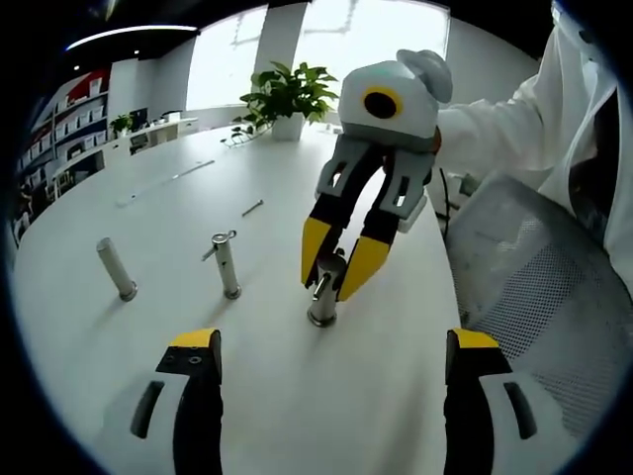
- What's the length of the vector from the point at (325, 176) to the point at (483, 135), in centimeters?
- 19.4 cm
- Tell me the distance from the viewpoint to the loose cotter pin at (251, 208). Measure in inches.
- Looks like 11.9 in.
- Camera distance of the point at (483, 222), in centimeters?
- The camera is 27.3 cm from the point at (483, 222).
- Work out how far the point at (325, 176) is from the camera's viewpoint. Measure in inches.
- Maybe 6.3 in.
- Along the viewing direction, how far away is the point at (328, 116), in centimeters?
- That's 217.3 cm.
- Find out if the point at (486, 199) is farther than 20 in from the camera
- nope
